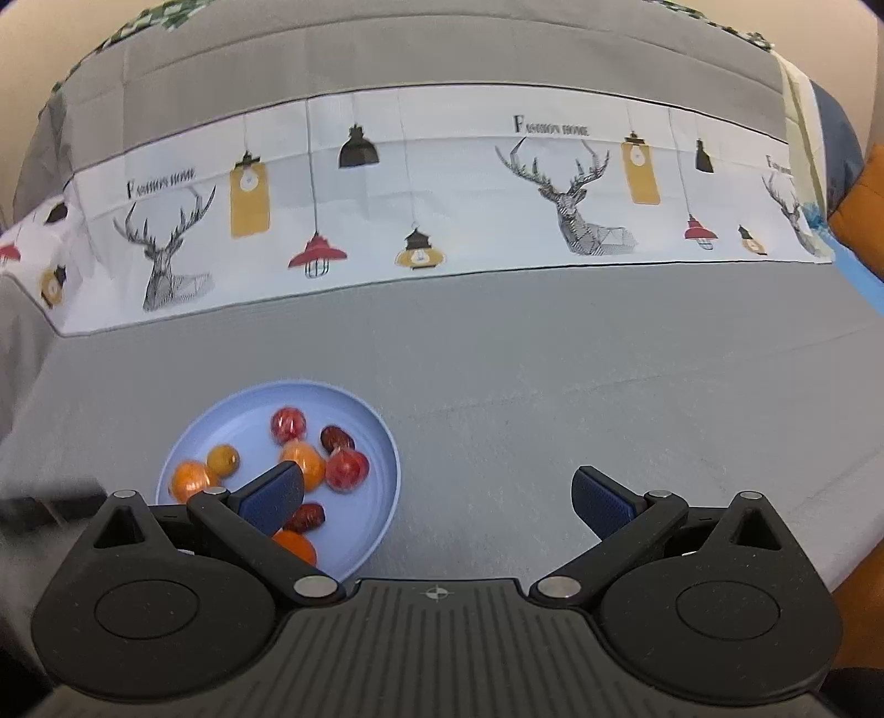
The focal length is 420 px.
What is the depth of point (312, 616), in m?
0.049
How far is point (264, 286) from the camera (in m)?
0.498
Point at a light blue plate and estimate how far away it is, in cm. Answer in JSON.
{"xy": [357, 519], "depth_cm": 27.8}
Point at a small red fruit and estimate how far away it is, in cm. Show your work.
Pixel: (348, 464)
Opposite edges: (329, 459), (362, 481)
Span in the image = √((362 - 329)² + (481 - 459)²) = 40 px
Real span ≈ 2.9 cm
Distance from the camera = focal length × real span / span in the image = 420 × 2.9 / 40 = 30.4 cm
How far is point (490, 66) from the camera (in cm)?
49.8
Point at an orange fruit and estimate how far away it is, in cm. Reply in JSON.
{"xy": [317, 467], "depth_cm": 28.8}
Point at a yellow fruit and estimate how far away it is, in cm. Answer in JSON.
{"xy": [222, 459], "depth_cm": 29.2}
